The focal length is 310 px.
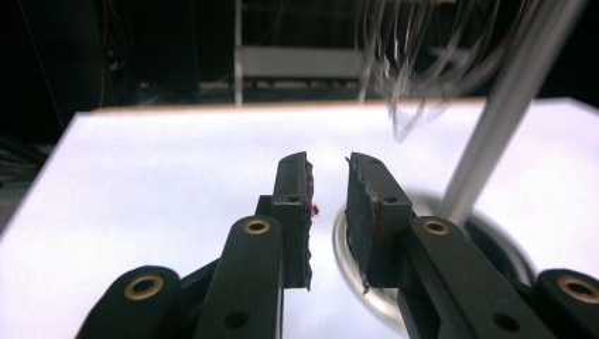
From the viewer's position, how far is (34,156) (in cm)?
106.0

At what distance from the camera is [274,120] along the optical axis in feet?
1.267

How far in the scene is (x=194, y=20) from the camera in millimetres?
1404

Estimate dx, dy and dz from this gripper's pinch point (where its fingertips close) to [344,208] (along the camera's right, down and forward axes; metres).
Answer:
(0.028, 0.031, 0.153)

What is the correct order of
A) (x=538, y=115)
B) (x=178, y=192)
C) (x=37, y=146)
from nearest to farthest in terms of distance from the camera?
(x=178, y=192) → (x=538, y=115) → (x=37, y=146)

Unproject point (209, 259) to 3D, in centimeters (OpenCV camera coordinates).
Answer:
(-6.1, 6.0, 20.7)

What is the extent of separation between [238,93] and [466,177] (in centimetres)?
159.6

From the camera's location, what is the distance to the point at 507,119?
161 millimetres

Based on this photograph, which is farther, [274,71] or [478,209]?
[274,71]

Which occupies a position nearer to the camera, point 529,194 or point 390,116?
point 529,194

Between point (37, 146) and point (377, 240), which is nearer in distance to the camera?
point (377, 240)

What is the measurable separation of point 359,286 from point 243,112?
27.2 cm

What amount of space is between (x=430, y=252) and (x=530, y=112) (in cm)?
59.5

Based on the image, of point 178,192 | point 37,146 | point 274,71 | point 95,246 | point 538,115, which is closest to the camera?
point 95,246

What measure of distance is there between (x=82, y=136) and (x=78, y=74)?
3.701 feet

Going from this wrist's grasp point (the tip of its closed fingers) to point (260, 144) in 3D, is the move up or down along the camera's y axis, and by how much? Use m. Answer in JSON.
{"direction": "up", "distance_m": 0.029}

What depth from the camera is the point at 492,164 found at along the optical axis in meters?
0.178

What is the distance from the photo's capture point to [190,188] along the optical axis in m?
0.264

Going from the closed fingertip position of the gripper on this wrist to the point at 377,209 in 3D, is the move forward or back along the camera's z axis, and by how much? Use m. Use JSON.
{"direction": "back", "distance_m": 0.034}

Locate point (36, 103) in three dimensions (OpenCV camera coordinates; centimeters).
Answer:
(-91.2, -22.9, 105.3)

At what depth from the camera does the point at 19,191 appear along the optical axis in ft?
3.573

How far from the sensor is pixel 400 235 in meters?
0.078

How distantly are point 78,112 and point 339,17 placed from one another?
1299 millimetres

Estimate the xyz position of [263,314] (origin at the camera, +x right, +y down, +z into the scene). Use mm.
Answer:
(-6, 23, 50)

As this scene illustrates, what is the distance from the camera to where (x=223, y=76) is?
169.9 cm

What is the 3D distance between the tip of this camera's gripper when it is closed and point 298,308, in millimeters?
110

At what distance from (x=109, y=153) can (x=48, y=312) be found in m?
0.165
